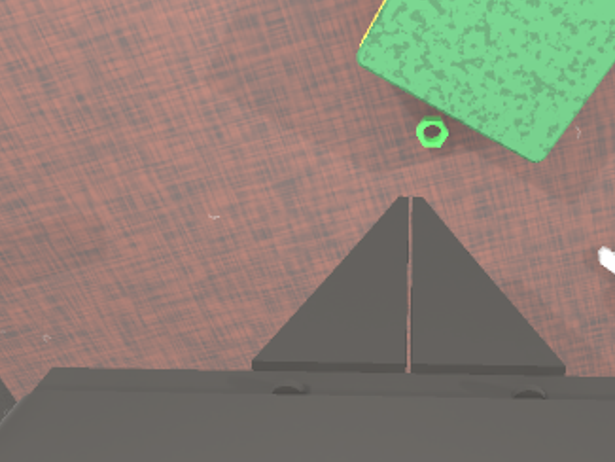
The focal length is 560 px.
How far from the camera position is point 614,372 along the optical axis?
0.227 meters

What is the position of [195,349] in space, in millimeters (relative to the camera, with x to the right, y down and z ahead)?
(-44, 47, 252)

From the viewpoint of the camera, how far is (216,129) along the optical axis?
20.1cm

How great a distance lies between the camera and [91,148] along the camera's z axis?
0.212 m

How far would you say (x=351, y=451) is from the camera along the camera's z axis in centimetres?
7.1

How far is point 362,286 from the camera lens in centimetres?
10.8

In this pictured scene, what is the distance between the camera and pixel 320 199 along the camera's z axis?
20.8cm

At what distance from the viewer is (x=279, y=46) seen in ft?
0.597

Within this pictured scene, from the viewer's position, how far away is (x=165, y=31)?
0.186 m
